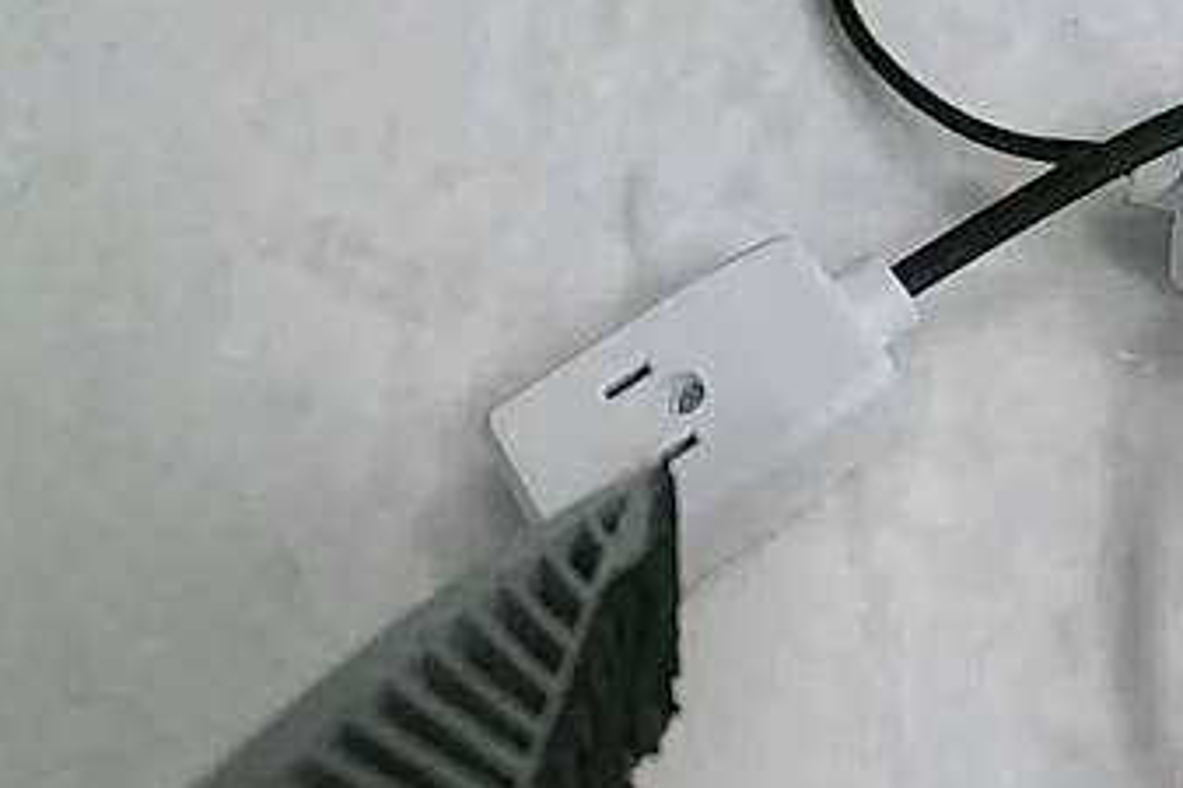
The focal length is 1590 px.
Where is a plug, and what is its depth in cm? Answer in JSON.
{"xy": [743, 386], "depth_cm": 18.0}
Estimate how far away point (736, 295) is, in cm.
18.6
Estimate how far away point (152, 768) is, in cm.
18.4
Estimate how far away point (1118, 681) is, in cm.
17.9
